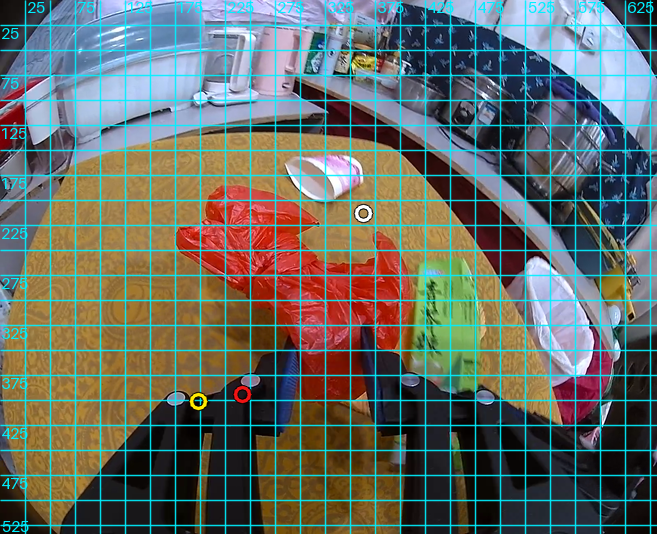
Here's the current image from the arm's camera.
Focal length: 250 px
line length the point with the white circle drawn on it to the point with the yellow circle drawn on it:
293 millimetres
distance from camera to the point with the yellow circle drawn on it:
68 millimetres
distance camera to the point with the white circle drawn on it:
322 millimetres
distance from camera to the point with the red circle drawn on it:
68 millimetres
